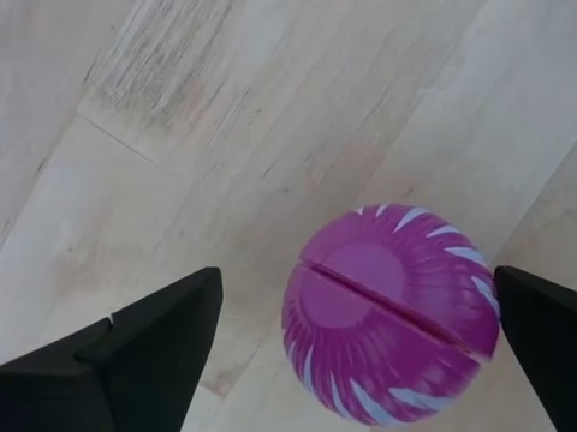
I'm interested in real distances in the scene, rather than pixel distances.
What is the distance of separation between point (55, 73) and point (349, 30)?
9.6 cm

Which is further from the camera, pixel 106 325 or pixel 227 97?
pixel 227 97

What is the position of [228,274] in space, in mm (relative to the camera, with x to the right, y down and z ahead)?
(-19, 19, 130)

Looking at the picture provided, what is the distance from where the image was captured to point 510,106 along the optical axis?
0.11m

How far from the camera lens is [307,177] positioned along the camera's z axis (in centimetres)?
12.3

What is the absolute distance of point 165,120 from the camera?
0.13 meters

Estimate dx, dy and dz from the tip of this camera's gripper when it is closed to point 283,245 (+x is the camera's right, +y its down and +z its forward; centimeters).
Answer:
(-2.2, -1.1, 1.8)

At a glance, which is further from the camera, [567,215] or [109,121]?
[109,121]

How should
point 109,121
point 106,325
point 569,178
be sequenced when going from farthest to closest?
point 109,121 → point 569,178 → point 106,325

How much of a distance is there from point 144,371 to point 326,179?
7.4 centimetres

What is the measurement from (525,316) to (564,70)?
2.96 inches

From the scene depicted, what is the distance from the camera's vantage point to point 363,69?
11.8cm

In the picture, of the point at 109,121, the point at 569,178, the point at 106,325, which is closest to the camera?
the point at 106,325

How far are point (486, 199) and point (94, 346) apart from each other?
0.352 feet

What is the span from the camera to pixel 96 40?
0.13 meters

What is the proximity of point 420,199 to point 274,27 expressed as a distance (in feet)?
0.23

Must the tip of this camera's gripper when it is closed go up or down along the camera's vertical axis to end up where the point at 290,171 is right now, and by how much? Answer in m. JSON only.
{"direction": "up", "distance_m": 0.034}

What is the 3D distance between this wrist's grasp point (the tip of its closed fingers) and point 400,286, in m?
0.02

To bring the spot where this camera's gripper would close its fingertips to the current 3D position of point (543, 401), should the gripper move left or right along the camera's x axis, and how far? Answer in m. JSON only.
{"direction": "right", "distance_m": 0.036}

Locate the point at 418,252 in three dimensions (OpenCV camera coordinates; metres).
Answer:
(0.031, 0.009, 0.090)

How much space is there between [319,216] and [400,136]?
3.6 cm

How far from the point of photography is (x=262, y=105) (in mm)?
124

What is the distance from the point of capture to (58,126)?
0.444ft

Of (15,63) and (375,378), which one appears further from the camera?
(15,63)

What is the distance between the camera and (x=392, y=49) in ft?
0.38

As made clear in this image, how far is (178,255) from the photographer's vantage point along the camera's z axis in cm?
13.2

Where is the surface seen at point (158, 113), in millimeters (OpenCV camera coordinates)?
(-41, -33, 129)
